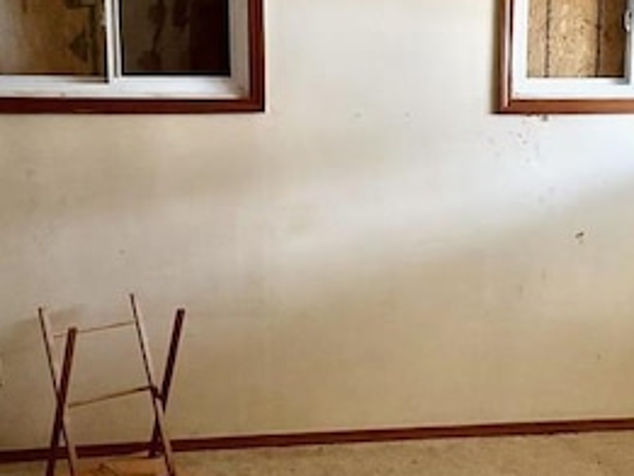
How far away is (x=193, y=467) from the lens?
3.52 m

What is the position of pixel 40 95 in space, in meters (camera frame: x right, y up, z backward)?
(-0.94, 0.49, -3.40)

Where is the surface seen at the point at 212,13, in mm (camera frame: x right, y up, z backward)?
(-371, 807, -3511)

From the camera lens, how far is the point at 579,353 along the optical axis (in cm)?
374

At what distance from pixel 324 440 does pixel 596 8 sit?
1934 millimetres

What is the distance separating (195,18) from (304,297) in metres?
1.09

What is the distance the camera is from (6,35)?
137 inches

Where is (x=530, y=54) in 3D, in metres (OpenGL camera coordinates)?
(0.81, 0.69, -3.60)

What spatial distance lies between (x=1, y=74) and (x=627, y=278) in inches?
95.6

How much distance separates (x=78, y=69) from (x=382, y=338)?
4.83ft

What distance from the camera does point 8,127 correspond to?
135 inches

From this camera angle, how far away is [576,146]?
3.59 meters

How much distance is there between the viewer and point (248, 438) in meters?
3.68

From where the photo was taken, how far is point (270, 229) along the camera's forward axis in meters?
3.56

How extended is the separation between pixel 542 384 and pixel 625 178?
86cm

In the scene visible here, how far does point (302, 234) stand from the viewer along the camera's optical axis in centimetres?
358

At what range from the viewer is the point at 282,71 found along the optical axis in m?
3.46

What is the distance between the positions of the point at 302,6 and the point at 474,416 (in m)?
1.68
